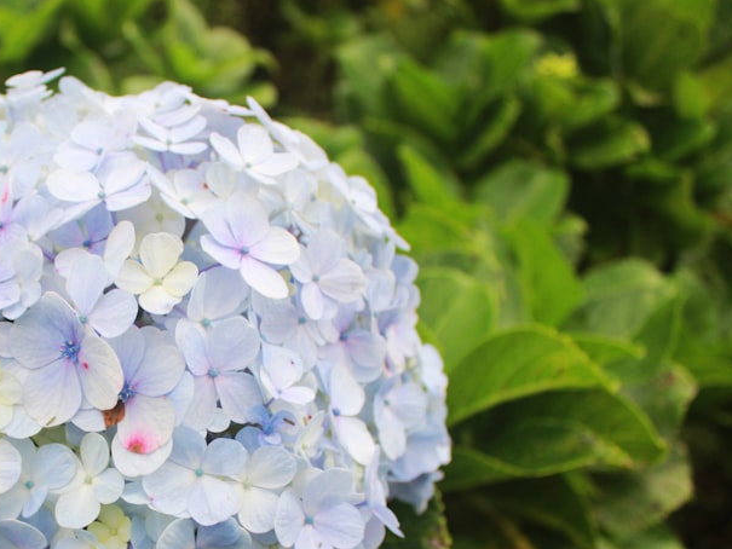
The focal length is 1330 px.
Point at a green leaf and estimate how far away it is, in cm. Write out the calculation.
Pixel: (555, 438)
Endpoints: (454, 455), (652, 423)
Apparent size = √((652 − 454)² + (455 − 423)²) = 201 px
Actual size ≈ 6.8 cm
Depth = focal length × actual size / apparent size = 1330 × 6.8 / 201 = 45.0 cm
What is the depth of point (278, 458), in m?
0.298
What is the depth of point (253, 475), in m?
0.299
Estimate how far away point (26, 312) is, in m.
0.300
